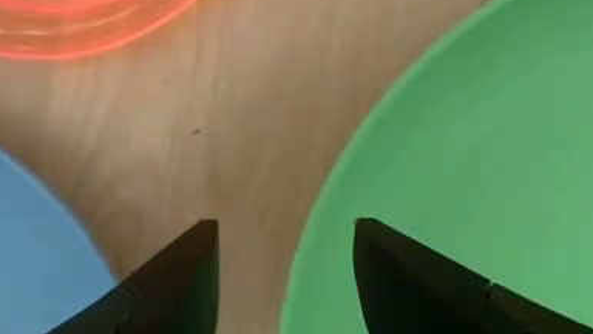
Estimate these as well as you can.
The remaining forward travel before the fingers are even with the light green plate at (542, 172) is 62 millimetres.
The sideways correction needed to align the end effector with the light green plate at (542, 172) is 94 millimetres to the right.
